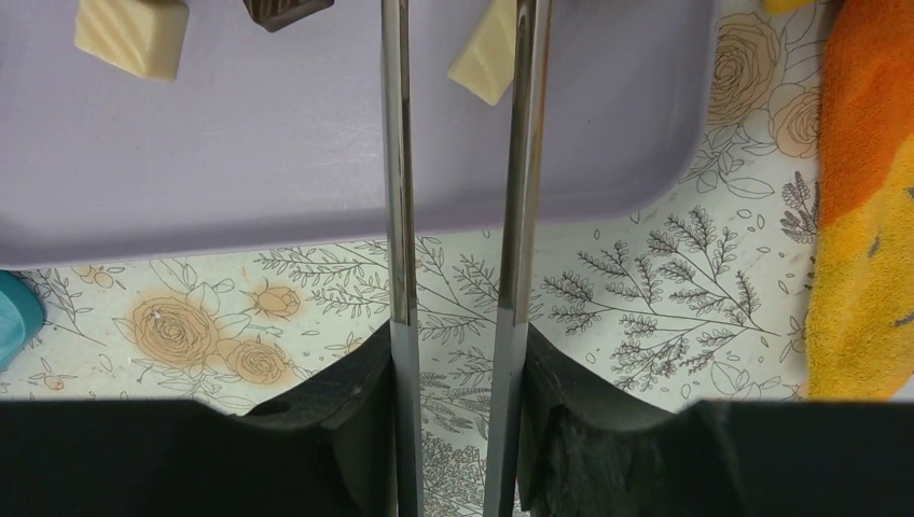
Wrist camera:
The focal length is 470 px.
Would nudging the teal lid at column 21, row 307 a little to the right in the camera's view make the gap between the teal lid at column 21, row 307 and the gripper smaller or larger?

smaller

Rotating the image by a half turn, which half holds the teal lid at column 21, row 307, right or left?

right

